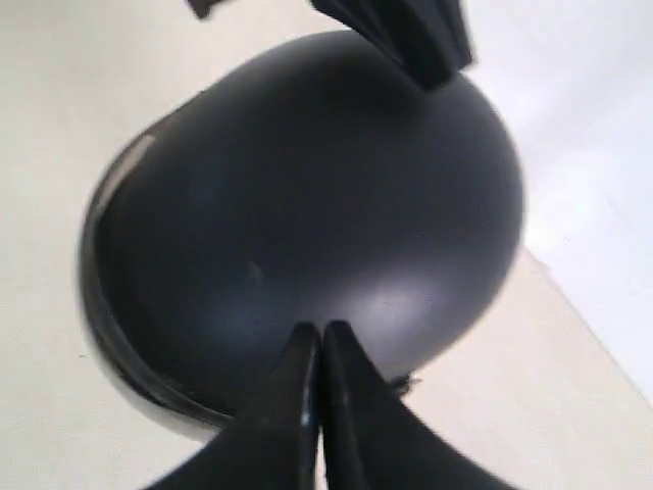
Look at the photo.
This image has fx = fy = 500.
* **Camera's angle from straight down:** 33°
